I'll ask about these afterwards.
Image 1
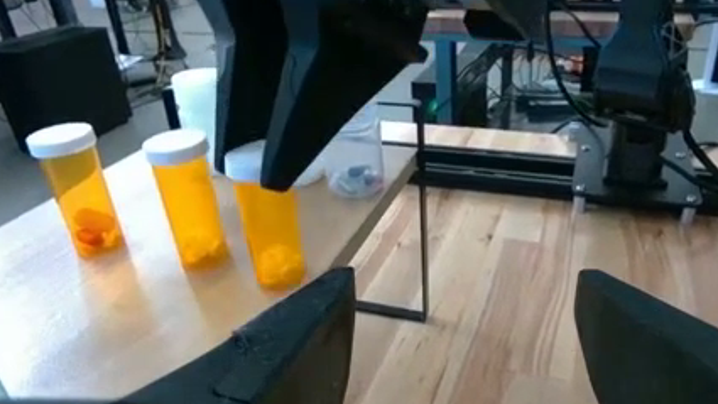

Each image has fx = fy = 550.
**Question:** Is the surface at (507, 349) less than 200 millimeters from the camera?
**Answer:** No

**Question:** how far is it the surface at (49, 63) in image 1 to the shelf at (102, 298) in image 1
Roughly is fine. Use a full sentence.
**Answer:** The real-world distance between the surface at (49, 63) in image 1 and the shelf at (102, 298) in image 1 is approximately 3146 millimeters.

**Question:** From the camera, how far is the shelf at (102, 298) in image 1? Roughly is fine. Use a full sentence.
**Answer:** The shelf at (102, 298) in image 1 has a depth from the camera of 255 millimeters.

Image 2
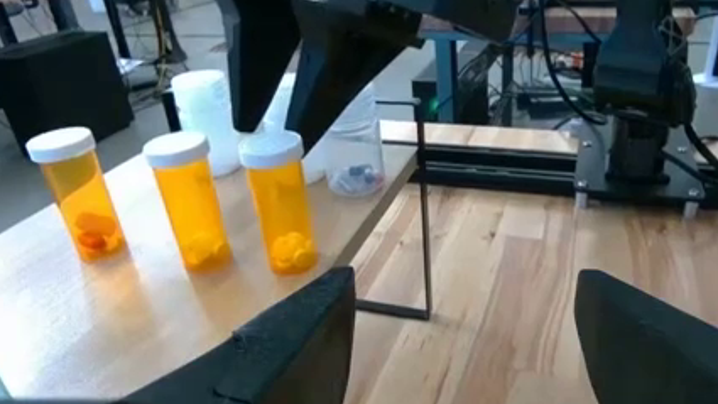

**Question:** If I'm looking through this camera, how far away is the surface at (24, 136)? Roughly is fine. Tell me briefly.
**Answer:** The depth of the surface at (24, 136) is 3116 millimeters.

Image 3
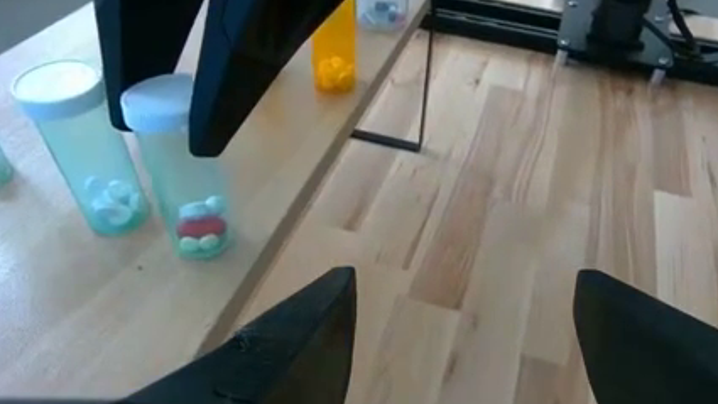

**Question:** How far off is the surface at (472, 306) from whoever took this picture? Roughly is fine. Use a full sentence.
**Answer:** The surface at (472, 306) appears at a camera distance of 366 millimeters.

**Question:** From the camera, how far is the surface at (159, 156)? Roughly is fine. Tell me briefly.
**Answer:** The depth of the surface at (159, 156) is 176 millimeters.

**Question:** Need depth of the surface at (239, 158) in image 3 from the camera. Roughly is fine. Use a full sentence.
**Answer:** Relative to the camera, the surface at (239, 158) in image 3 sits at a depth of 253 millimeters.

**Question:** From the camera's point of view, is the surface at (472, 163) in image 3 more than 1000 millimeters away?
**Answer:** No

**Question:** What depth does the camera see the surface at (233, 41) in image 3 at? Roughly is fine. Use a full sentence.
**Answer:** The z-distance from the camera to the surface at (233, 41) in image 3 is 153 millimeters.

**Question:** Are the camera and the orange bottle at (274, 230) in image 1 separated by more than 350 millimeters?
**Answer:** No

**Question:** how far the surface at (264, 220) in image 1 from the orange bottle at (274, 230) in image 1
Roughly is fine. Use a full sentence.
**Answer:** A string stretched from the surface at (264, 220) in image 1 to the orange bottle at (274, 230) in image 1 would measure 6 millimeters.

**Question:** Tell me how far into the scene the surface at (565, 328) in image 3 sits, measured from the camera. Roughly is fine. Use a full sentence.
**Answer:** The depth of the surface at (565, 328) in image 3 is 349 millimeters.

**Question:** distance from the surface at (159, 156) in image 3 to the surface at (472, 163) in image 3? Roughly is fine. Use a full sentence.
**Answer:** Taking depth into account, the surface at (159, 156) in image 3 and the surface at (472, 163) in image 3 are 339 millimeters apart.

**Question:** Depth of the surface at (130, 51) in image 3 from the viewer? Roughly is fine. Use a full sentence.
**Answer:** The camera is separated from the surface at (130, 51) in image 3 by 174 millimeters.

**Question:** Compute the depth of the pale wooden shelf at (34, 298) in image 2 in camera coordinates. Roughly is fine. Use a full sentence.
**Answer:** The camera's distance to the pale wooden shelf at (34, 298) in image 2 comes out to 264 millimeters.

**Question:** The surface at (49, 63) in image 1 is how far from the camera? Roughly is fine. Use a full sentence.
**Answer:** Along the camera's viewing axis, the surface at (49, 63) in image 1 is 2954 millimeters out.

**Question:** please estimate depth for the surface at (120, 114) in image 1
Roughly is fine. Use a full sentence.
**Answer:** The camera depth at the surface at (120, 114) in image 1 is 3441 millimeters.

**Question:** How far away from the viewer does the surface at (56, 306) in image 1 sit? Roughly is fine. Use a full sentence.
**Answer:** The surface at (56, 306) in image 1 has a depth from the camera of 253 millimeters.

